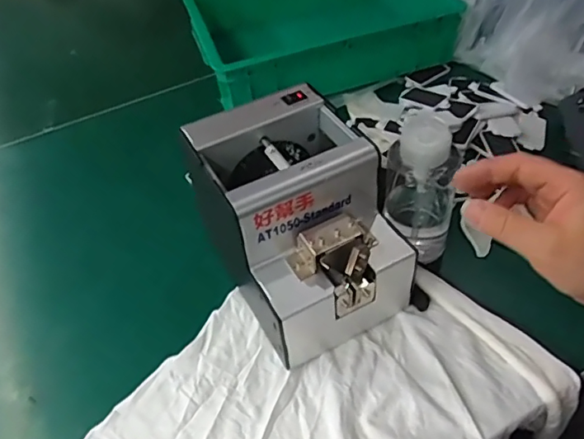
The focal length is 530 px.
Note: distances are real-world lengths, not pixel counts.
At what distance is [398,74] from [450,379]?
17.51 inches

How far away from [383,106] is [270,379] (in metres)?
0.386

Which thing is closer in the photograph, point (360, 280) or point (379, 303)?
point (360, 280)

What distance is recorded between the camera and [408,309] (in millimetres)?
470

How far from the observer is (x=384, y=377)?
1.404 ft

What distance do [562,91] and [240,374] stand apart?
1.685ft

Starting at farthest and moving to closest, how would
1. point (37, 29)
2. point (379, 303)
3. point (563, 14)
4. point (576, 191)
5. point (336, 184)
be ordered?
point (37, 29)
point (563, 14)
point (379, 303)
point (336, 184)
point (576, 191)

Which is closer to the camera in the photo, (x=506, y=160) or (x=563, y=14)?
(x=506, y=160)

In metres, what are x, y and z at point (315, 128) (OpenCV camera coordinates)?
(0.021, -0.082, 0.474)

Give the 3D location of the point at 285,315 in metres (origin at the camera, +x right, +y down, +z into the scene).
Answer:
(-0.004, 0.071, 0.389)

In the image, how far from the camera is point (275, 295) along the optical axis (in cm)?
40.1

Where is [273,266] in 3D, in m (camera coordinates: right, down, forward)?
(-0.015, 0.038, 0.419)

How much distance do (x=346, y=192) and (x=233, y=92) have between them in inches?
11.73

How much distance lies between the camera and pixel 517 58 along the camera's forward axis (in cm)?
64.5

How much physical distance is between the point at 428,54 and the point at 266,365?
467 millimetres

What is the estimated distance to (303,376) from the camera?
437 millimetres

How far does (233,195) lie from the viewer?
1.261 feet

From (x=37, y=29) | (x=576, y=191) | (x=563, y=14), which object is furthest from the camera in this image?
(x=37, y=29)

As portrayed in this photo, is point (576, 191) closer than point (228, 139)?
Yes

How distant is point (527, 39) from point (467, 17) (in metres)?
0.091

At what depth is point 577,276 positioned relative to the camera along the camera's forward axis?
1.090 feet

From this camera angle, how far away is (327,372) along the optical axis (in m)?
0.434

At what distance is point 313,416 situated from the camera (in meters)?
0.414
